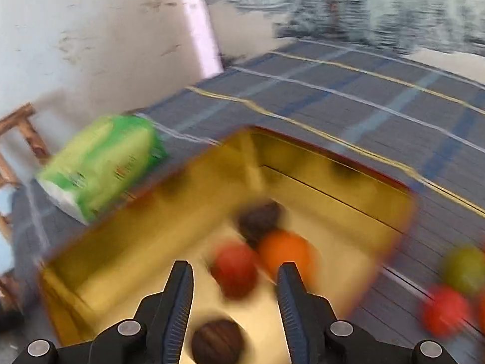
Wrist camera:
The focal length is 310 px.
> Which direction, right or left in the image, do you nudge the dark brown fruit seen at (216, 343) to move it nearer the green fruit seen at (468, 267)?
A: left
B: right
B
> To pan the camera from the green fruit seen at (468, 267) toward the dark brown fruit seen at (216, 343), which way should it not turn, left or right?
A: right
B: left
A
